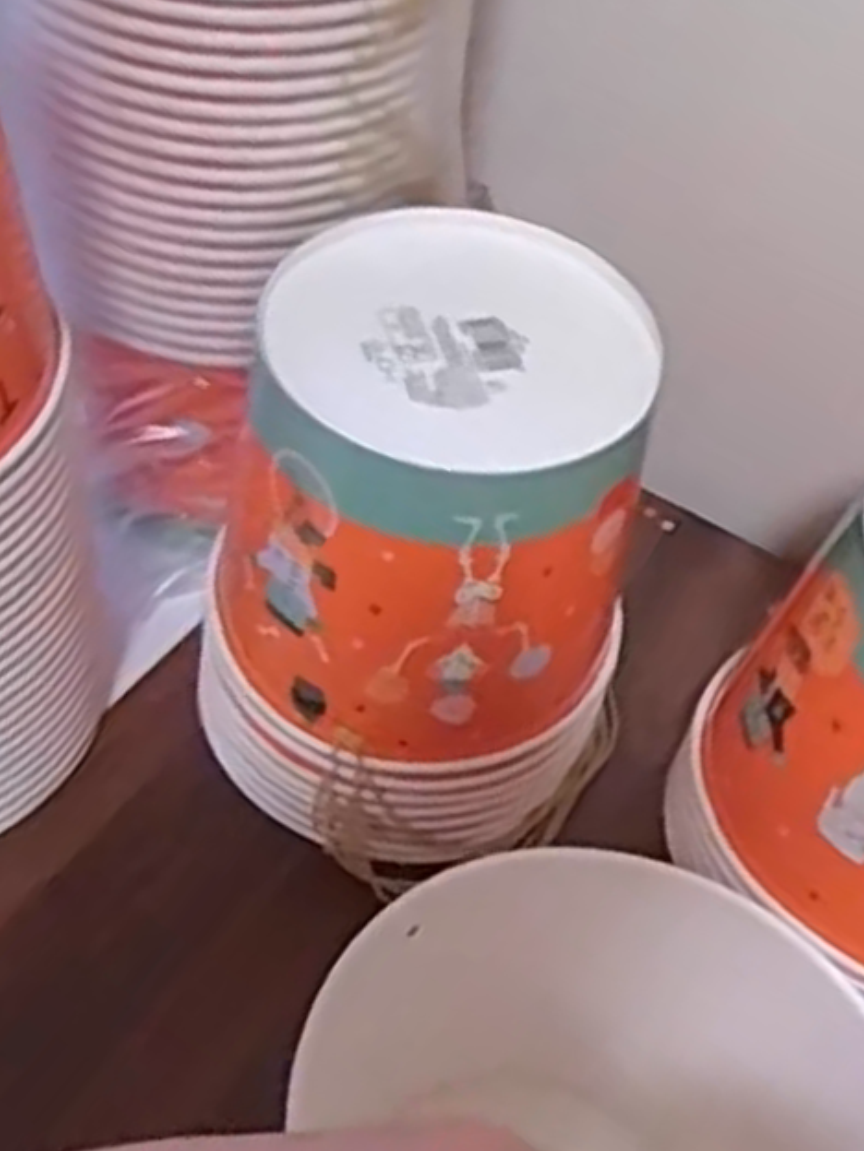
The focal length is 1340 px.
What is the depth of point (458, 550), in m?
0.42
